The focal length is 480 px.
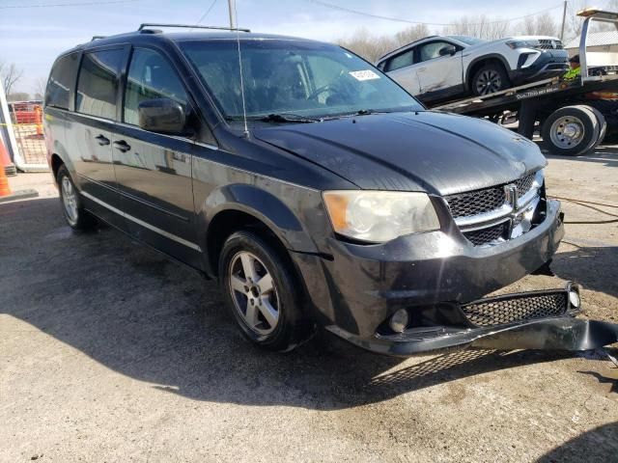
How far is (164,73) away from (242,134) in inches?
38.0

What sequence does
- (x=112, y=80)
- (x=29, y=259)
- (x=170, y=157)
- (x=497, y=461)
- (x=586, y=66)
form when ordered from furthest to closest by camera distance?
1. (x=586, y=66)
2. (x=29, y=259)
3. (x=112, y=80)
4. (x=170, y=157)
5. (x=497, y=461)

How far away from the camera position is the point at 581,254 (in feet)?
13.1

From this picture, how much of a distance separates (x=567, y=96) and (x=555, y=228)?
7.88 meters

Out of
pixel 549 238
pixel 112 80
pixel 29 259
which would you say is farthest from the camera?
pixel 29 259

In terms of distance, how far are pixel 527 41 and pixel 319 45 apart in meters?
6.98

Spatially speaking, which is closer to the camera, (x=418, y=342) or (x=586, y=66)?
(x=418, y=342)

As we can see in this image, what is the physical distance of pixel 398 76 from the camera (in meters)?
10.9

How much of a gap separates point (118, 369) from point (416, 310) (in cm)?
171

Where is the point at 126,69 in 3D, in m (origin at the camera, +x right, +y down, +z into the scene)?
(-1.37, -1.22, 3.61)

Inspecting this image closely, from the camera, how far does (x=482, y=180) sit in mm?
2270

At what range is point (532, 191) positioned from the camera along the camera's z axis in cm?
267

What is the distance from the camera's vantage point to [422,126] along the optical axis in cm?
277

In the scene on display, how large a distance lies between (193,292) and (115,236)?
6.59 feet

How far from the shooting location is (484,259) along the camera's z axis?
217cm

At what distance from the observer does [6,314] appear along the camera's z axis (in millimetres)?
3480

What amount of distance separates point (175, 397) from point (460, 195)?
5.69ft

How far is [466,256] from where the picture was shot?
2.12 metres

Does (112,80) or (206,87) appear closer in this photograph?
(206,87)

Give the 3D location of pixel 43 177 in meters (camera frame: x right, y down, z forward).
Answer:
(-5.30, -1.07, 9.57)

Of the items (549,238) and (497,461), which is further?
(549,238)

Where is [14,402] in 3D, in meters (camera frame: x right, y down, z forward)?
(-1.52, 0.89, 2.47)

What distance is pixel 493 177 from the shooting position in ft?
7.60
